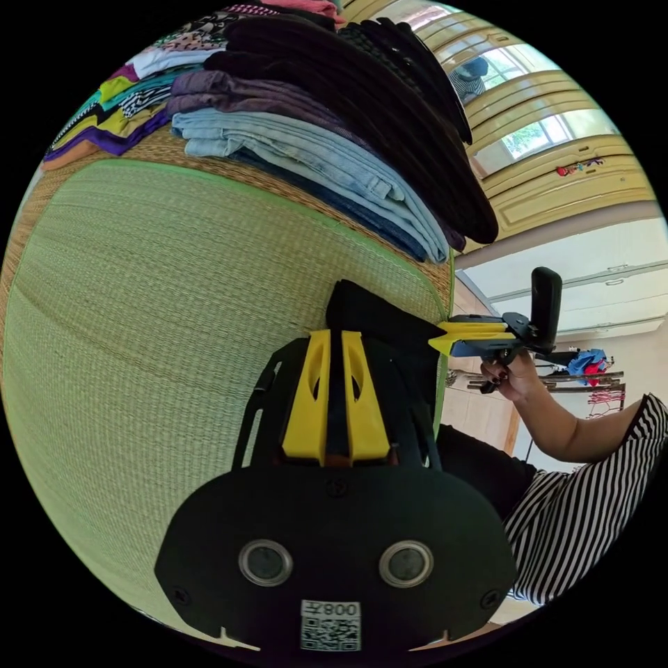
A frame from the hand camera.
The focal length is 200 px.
Measured in 3D, the distance from the spot at pixel (341, 511) to the spot at pixel (457, 195) is 290 mm.
Between the spot at pixel (239, 208) and the spot at pixel (364, 415), the greater distance from the camera belongs to the spot at pixel (239, 208).
As the crow flies, the spot at pixel (364, 415) to the spot at pixel (461, 203) is 265 mm.
Comparing the spot at pixel (457, 195) with the spot at pixel (341, 511), the object at greater depth is the spot at pixel (457, 195).
The spot at pixel (467, 301) lies at roughly 1610 mm from the camera.
In this image, the depth of the spot at pixel (461, 203) is roughly 176 mm.
In this image, the depth of the spot at pixel (319, 250) is roughly 197 mm.
